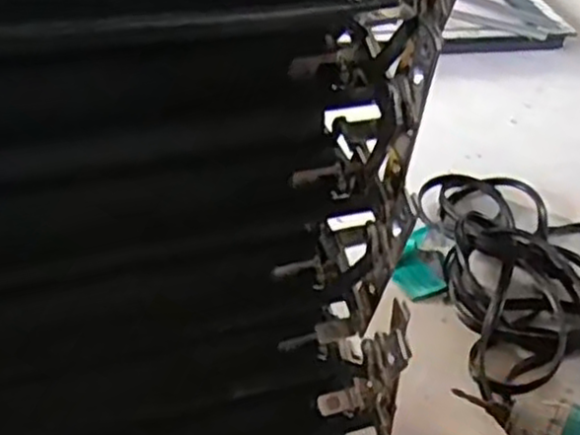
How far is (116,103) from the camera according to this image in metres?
0.39

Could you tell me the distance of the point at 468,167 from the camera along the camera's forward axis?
4.958 feet

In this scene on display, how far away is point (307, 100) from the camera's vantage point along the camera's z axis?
17.35 inches

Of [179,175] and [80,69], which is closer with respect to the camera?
[80,69]

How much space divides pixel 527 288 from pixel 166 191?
0.90 metres

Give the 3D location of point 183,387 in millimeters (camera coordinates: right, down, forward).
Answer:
(-68, 111, 503)

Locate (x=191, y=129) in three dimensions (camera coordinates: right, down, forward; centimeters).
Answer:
(-5.3, -4.8, 42.0)

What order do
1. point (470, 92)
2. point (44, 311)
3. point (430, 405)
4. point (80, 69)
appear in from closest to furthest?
point (80, 69), point (44, 311), point (430, 405), point (470, 92)

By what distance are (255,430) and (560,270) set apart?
76.0 centimetres

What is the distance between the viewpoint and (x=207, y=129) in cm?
42.6

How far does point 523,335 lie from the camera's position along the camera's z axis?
1063 mm

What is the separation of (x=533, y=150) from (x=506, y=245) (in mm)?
435

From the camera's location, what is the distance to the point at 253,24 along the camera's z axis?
35.8 centimetres

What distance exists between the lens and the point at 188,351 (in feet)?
1.60

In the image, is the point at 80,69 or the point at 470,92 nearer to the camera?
the point at 80,69

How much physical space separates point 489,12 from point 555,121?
1.913ft

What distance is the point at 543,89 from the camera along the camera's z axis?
6.119 feet

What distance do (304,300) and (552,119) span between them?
139.0 cm

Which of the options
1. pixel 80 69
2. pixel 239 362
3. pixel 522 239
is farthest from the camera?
pixel 522 239

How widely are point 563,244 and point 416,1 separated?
102.0 cm

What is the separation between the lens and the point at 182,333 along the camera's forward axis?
0.48 meters

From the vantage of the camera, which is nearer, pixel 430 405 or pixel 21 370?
pixel 21 370

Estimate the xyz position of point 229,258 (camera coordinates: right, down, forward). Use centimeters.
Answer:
(-3.7, 2.6, 47.1)
